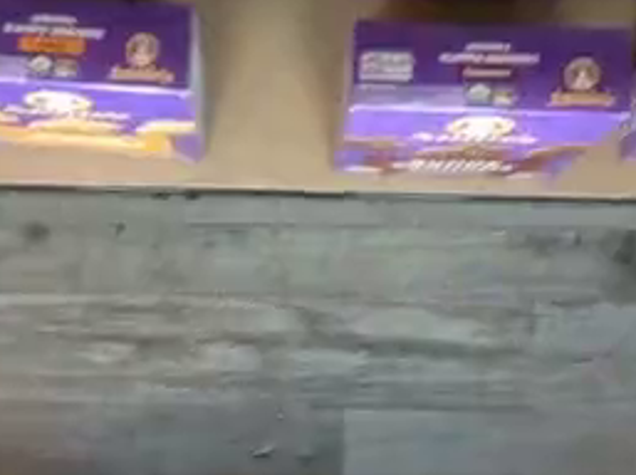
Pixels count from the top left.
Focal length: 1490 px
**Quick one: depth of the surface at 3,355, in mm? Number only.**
1000

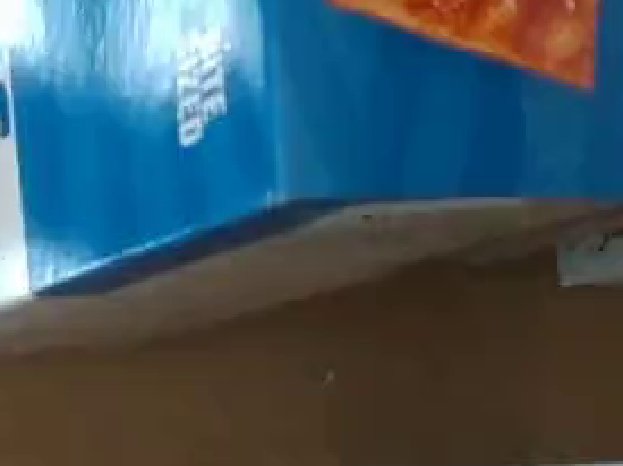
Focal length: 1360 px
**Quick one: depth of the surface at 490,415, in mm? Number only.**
414

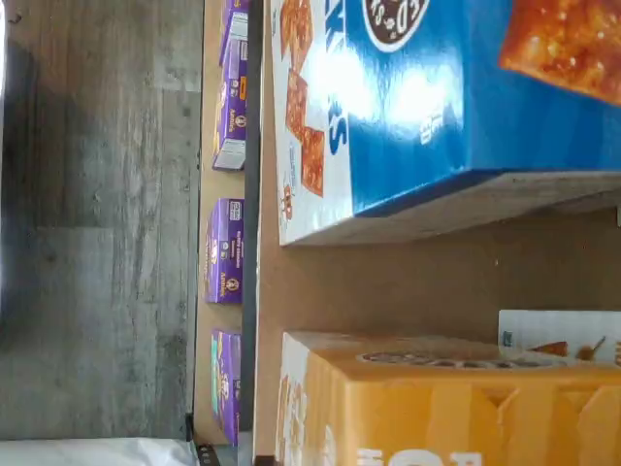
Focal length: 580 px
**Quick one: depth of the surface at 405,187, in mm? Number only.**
154

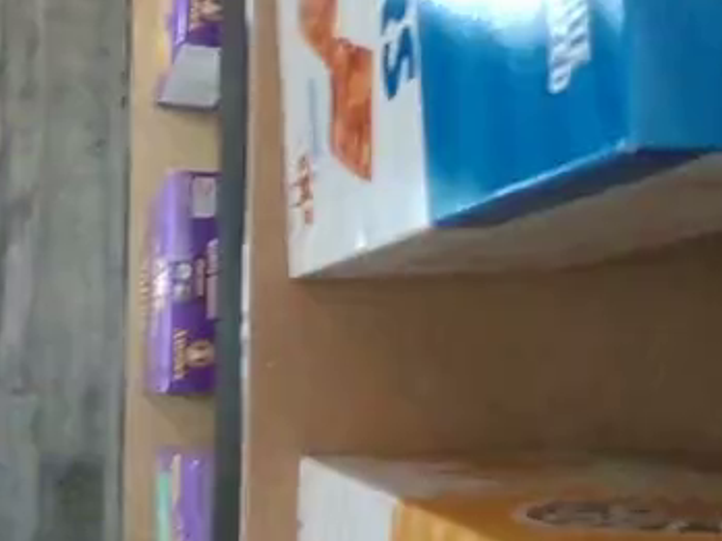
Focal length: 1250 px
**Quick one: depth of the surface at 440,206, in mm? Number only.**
201

